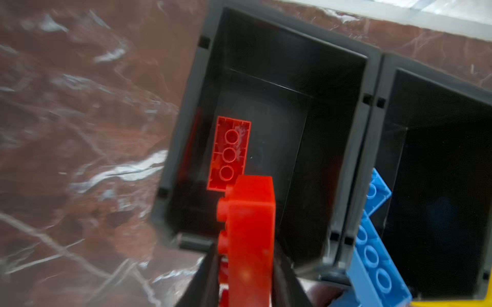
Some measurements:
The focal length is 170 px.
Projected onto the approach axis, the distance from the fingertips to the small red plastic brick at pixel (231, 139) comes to 8.7 cm.
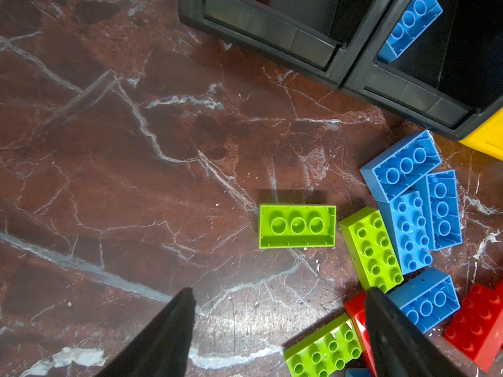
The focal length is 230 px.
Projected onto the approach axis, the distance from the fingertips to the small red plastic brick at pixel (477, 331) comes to 6.4 cm.
